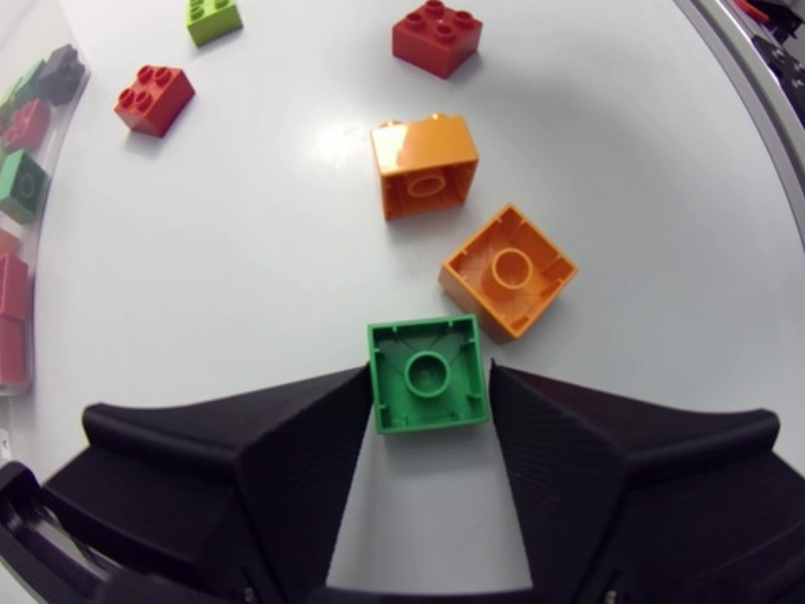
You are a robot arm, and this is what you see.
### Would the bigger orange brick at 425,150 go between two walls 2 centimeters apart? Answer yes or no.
no

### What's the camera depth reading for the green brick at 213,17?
15.3 centimeters

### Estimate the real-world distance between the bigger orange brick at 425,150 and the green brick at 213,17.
16.6 centimeters

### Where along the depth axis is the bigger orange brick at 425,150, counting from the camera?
11.4 centimeters

